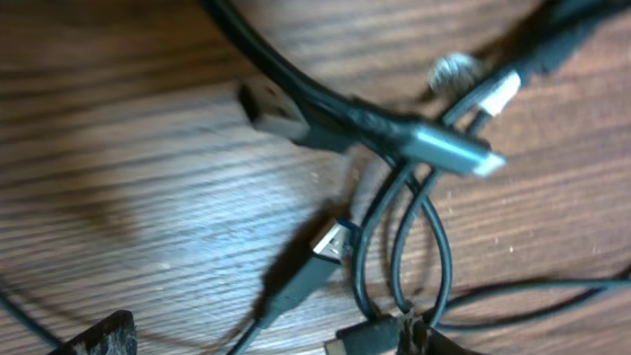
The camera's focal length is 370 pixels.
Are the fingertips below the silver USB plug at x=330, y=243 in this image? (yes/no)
Yes.
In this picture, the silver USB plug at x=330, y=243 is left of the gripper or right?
The answer is right.
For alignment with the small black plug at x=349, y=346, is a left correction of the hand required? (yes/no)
no
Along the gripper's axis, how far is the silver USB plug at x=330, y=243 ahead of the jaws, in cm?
2.8 cm in the pointing direction.
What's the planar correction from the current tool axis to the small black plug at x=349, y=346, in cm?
Go 3.0 cm to the right and 3.7 cm down.
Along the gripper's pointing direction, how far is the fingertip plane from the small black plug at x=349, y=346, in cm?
Roughly 2.9 cm ahead of the tips.
